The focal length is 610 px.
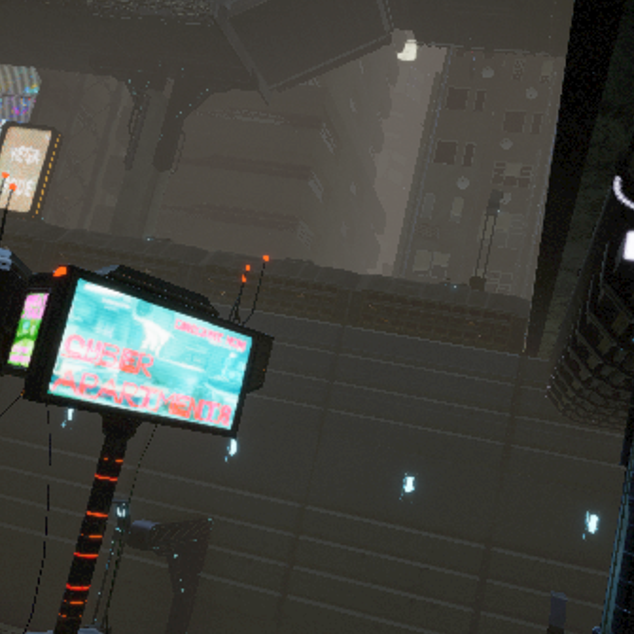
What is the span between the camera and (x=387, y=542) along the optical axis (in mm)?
17975

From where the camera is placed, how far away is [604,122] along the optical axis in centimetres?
657

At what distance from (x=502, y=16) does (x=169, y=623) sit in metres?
25.5

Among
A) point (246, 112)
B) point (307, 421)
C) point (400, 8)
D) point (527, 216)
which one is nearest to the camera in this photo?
point (307, 421)

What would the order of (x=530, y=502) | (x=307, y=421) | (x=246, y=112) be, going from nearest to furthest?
(x=530, y=502)
(x=307, y=421)
(x=246, y=112)

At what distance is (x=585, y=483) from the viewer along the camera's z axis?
1661 cm

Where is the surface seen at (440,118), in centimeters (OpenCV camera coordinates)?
(657, -1015, 3219)

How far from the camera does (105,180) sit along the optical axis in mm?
38406

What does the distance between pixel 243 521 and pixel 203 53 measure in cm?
2002

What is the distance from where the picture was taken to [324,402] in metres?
19.9

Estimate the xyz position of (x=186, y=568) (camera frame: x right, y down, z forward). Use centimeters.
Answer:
(-393, 780, 1876)

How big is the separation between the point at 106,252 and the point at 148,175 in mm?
5735

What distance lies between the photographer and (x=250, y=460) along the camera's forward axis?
66.4 ft

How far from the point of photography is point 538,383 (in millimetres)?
17840

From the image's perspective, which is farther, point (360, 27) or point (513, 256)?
point (513, 256)

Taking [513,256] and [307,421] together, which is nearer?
[307,421]

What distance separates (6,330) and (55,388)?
1738 millimetres

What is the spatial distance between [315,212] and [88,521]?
29.9m

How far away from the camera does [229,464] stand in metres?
20.4

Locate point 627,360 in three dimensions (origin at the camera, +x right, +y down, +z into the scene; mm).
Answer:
(4868, 669, 8825)

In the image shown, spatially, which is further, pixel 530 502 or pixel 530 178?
pixel 530 178

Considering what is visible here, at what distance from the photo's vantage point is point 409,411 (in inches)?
742

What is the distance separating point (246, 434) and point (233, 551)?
3796 mm
